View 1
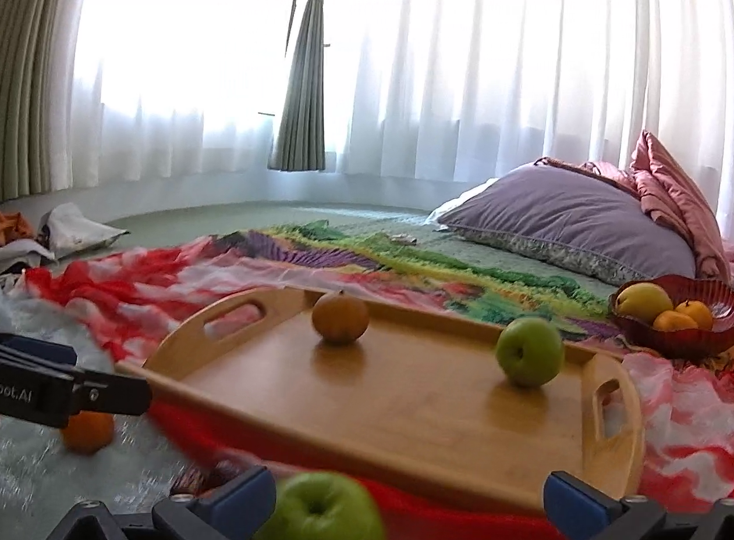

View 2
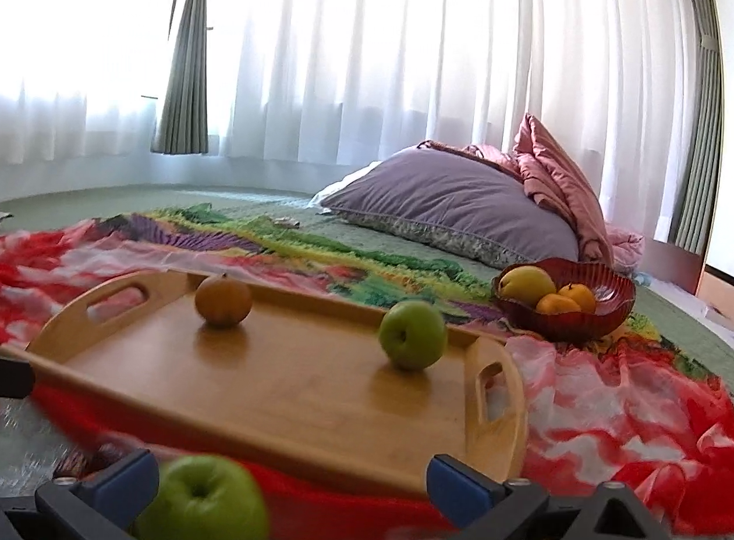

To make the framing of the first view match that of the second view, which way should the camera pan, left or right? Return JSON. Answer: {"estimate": "right"}
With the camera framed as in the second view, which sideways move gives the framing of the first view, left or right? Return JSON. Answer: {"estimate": "left"}
